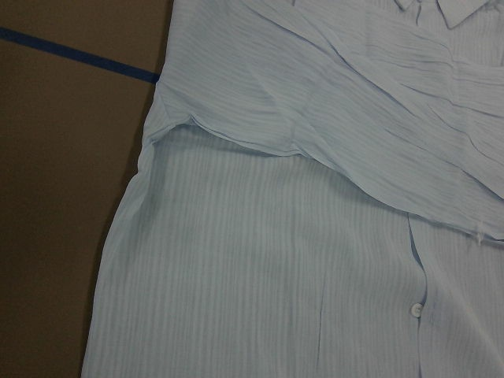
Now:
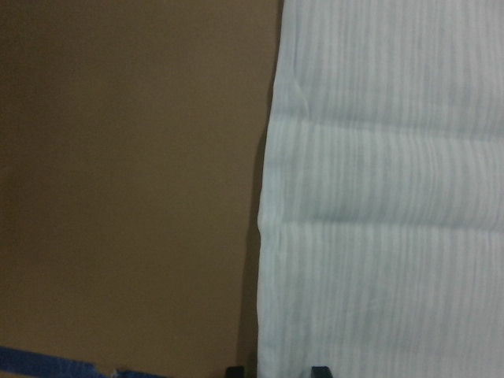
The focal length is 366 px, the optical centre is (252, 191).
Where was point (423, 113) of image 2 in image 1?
out of view
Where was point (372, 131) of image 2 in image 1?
out of view
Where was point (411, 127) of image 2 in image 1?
out of view
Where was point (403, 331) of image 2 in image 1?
out of view
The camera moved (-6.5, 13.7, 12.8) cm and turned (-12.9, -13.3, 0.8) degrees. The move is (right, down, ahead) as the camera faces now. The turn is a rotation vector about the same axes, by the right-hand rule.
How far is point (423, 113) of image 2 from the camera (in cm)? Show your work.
In image 1: out of view, so can't triangulate
Depth ≈ 16.1 cm
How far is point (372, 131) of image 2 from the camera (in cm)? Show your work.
In image 1: out of view, so can't triangulate
Depth ≈ 16.0 cm
